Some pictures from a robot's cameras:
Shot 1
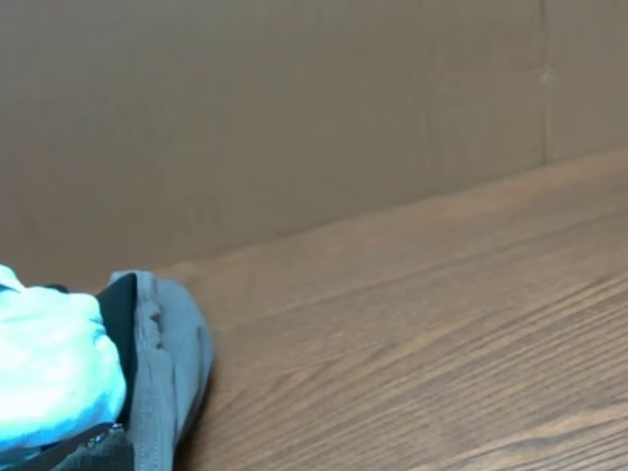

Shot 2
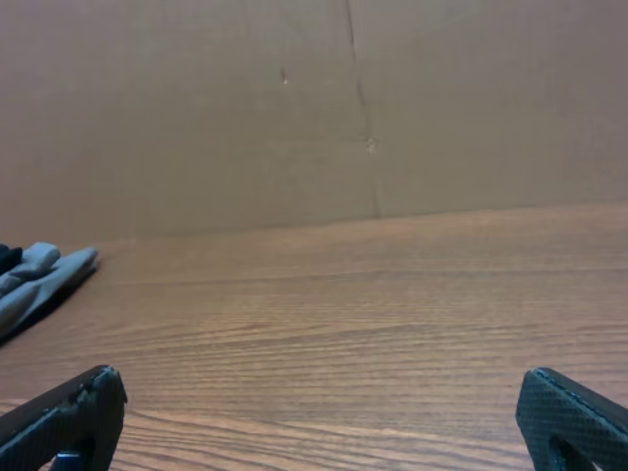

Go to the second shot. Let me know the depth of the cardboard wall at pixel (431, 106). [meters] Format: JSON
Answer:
{"value_m": 0.549}
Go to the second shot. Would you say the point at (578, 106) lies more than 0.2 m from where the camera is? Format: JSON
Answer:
{"value": true}
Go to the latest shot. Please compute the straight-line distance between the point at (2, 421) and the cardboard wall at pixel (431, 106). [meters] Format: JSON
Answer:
{"value_m": 0.559}
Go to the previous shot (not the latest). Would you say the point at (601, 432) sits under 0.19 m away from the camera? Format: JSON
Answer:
{"value": false}
